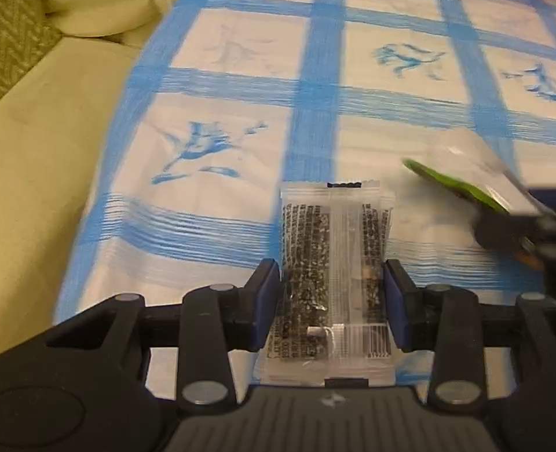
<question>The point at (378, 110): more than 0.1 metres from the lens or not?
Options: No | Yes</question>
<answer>Yes</answer>
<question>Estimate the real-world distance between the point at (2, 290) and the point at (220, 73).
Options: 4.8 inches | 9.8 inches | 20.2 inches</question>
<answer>20.2 inches</answer>
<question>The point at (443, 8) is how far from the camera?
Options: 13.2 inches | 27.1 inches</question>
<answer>13.2 inches</answer>
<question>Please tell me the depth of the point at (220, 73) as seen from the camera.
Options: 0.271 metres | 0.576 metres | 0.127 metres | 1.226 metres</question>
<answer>0.271 metres</answer>
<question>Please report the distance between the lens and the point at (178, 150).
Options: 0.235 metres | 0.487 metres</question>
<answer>0.235 metres</answer>
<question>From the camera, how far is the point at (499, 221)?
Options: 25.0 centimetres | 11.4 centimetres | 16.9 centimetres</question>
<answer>16.9 centimetres</answer>
